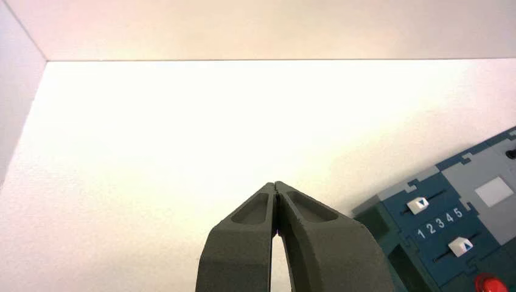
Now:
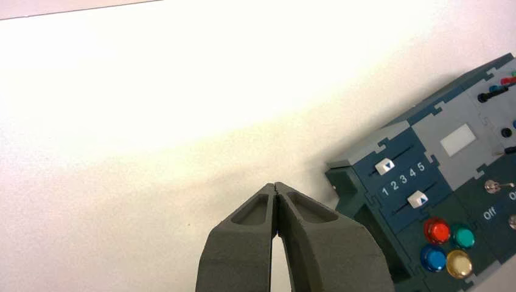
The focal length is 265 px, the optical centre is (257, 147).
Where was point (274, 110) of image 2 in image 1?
[298, 155]
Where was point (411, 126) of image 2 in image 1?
[440, 171]
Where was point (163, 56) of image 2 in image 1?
[201, 98]
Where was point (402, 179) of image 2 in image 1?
[439, 223]
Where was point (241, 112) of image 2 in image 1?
[266, 153]
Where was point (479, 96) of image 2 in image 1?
[507, 152]
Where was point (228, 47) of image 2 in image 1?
[260, 98]
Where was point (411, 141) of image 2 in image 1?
[442, 185]
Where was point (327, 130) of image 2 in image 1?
[351, 180]
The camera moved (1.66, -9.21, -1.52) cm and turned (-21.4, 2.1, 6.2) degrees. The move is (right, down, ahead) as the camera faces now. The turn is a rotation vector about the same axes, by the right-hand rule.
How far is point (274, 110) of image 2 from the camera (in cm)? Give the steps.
Match in image 1: (298, 155)
Lens distortion: small
Without the rotation = (298, 155) rotated by (21.4, -2.1, -6.2) degrees = (285, 48)
Shift in y = 48 - 110 = -62 px
Pixels from centre = 48 - 147 = -99 px
Depth = (focal length * move down - pixels from centre * move ahead) / shift = (265 * (-9.21) - (-99) * (-1.52)) / (-62) = (-2440.65 - 150.48) / (-62) = -2591.13 / (-62) = 41.8 cm
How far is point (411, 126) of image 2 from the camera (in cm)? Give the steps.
Match in image 1: (440, 171)
Lens distortion: small
Without the rotation = (440, 171) rotated by (21.4, -2.1, -6.2) degrees = (431, 50)
Shift in y = 50 - 126 = -76 px
Pixels from centre = 50 - 147 = -97 px
Depth = (focal length * move down - pixels from centre * move ahead) / shift = (265 * (-9.21) - (-97) * (-1.52)) / (-76) = (-2440.65 - 147.44) / (-76) = -2588.09 / (-76) = 34.1 cm
